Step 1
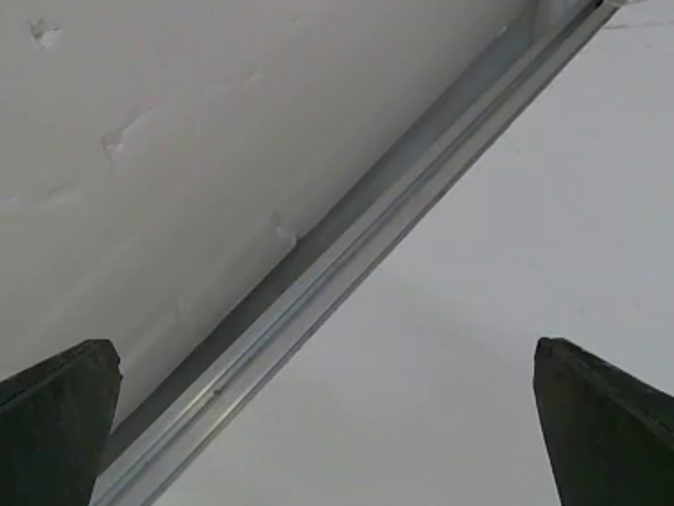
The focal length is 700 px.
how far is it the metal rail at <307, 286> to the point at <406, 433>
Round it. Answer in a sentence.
The estimated distance from the point at <406, 433> to the metal rail at <307, 286> is 11 cm.

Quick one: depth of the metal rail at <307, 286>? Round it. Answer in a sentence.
Seen from the camera, the metal rail at <307, 286> lies at a depth of 39 cm.

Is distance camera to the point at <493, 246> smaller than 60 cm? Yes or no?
Yes.

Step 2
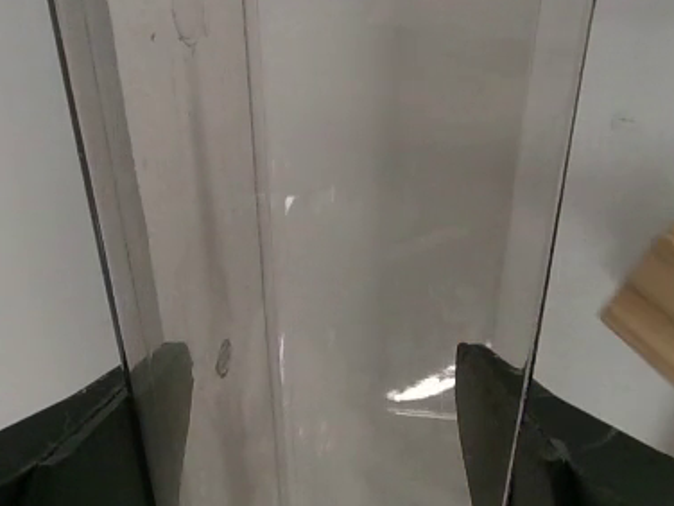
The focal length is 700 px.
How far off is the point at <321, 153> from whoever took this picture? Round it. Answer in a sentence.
The camera's distance to the point at <321, 153> comes out to 18 cm.

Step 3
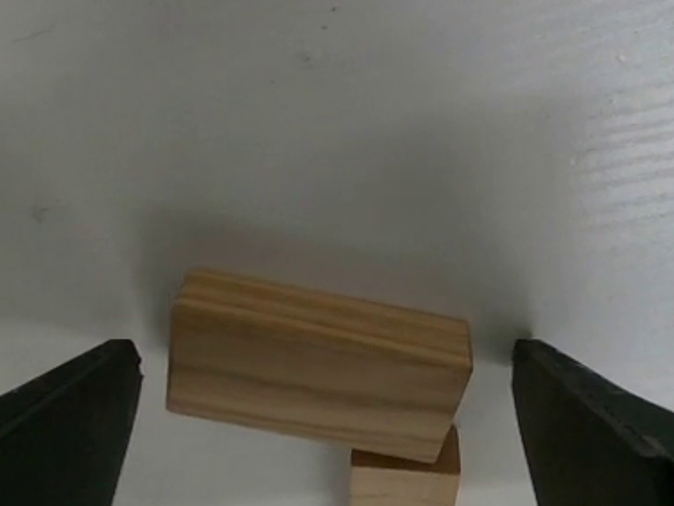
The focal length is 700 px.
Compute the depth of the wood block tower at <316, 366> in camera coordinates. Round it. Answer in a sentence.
Judging by eye, the wood block tower at <316, 366> is 14 cm from the camera.

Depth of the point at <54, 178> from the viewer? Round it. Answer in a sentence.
The photo places the point at <54, 178> at a depth of 14 cm.

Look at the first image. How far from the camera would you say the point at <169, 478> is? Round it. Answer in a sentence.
The distance between the lens and the point at <169, 478> is 32 cm.

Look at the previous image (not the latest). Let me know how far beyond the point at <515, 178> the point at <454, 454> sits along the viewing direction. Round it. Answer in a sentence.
The point at <454, 454> sits deeper in the scene than the point at <515, 178>, by 3 cm.

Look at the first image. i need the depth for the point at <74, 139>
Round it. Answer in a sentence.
The camera is separated from the point at <74, 139> by 30 cm.

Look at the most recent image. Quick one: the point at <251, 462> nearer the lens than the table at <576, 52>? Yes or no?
No.

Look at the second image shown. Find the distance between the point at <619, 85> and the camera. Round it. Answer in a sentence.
The camera is separated from the point at <619, 85> by 16 cm.

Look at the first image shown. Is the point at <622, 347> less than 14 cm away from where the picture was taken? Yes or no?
No.

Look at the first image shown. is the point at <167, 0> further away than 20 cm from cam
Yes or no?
Yes.

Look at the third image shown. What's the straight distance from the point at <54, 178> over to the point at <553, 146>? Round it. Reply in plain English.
Straight-line distance, the point at <54, 178> to the point at <553, 146>: 9 cm.

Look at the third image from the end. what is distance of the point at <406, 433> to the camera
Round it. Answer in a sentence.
The point at <406, 433> sits 31 cm from the camera.

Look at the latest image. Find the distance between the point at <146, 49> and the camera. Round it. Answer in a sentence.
The point at <146, 49> is at a depth of 12 cm.

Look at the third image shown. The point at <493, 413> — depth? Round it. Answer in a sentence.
The distance between the lens and the point at <493, 413> is 16 cm.

